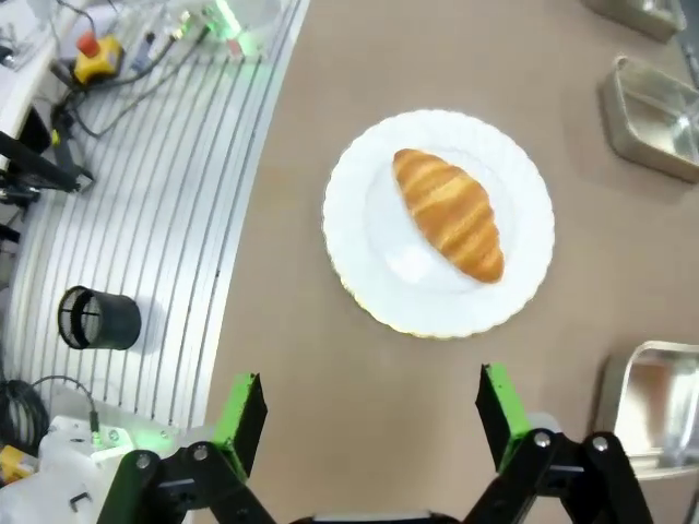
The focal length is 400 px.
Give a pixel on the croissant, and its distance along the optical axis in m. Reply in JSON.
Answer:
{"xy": [450, 213], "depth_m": 0.319}

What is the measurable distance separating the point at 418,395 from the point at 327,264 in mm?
146

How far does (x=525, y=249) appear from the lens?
13.60 inches

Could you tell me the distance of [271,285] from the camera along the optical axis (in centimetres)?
36.1

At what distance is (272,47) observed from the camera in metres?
0.59

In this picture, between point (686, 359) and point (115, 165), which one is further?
point (115, 165)

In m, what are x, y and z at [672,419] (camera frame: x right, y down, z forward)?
(0.364, 0.169, 0.313)

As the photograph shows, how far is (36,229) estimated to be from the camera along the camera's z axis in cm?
54.5

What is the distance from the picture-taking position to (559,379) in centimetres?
33.2

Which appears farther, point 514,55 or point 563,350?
point 514,55

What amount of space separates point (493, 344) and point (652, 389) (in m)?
0.21

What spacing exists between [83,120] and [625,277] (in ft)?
2.86

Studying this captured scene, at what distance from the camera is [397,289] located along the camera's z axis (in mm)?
345

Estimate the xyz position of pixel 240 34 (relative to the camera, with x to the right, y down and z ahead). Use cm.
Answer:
(-19.1, -41.2, 58.5)

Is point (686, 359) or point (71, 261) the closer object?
point (686, 359)

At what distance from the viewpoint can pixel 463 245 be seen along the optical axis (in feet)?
1.06

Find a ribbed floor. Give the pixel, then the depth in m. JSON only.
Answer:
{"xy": [153, 217], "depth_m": 0.531}

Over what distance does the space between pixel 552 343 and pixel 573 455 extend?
288 millimetres

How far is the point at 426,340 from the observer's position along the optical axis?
34.5 cm
